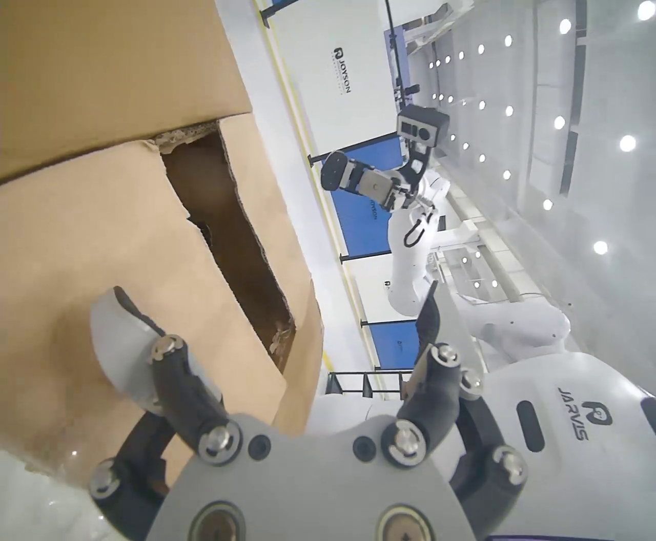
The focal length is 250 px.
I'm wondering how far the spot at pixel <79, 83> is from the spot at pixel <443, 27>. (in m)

7.27 m

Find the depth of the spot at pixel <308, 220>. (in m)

2.69 m

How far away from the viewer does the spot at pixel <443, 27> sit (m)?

4.61 m

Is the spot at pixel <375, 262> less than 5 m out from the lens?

Yes

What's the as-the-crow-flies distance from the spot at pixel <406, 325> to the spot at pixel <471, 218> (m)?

3.46 m

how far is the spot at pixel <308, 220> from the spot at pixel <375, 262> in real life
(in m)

1.35 m

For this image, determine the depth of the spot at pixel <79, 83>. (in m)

0.10 m

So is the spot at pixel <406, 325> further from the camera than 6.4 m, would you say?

No

